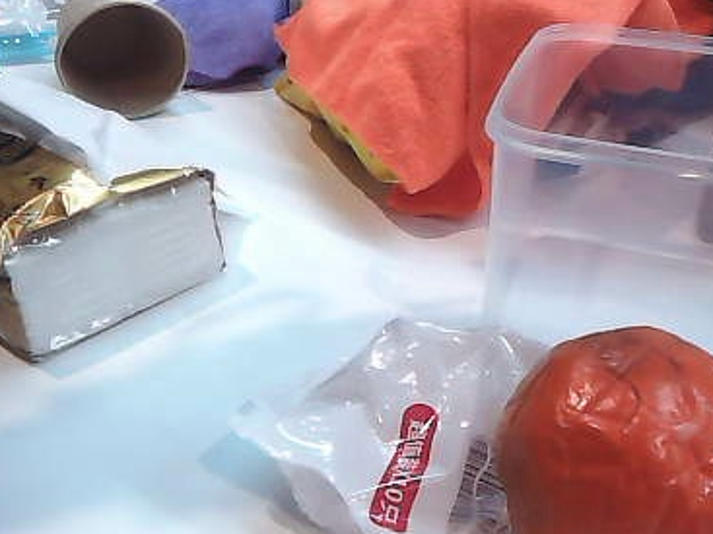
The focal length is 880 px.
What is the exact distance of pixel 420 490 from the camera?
259mm

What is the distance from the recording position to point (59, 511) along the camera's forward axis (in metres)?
0.28

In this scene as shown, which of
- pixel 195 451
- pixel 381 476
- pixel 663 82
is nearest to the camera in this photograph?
pixel 381 476

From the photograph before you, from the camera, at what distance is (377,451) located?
0.892 feet

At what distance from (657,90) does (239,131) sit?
0.821 feet

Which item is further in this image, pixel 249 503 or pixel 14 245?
pixel 14 245

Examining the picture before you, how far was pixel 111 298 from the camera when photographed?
1.190ft

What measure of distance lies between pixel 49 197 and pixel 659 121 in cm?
28.2

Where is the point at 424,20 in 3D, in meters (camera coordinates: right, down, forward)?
(0.033, -0.120, 0.436)

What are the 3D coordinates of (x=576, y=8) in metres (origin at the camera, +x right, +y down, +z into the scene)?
(0.104, -0.122, 0.423)

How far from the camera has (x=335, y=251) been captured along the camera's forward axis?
425 mm

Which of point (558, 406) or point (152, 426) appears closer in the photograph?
point (558, 406)

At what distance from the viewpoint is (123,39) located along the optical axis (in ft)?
1.81

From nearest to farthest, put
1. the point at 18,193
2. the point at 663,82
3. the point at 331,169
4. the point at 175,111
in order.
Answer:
1. the point at 18,193
2. the point at 663,82
3. the point at 331,169
4. the point at 175,111

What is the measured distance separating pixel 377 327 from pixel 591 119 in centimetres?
16.2

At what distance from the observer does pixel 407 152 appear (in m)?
0.43

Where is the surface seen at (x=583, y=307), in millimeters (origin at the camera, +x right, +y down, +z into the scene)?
(89, 16, 347)

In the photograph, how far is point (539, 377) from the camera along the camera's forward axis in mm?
238

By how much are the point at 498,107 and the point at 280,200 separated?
17.0cm

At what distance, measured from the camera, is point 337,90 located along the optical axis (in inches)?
18.14

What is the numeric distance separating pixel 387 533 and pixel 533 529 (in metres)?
0.04

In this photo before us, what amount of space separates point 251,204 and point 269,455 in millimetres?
215

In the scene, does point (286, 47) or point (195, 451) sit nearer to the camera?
point (195, 451)
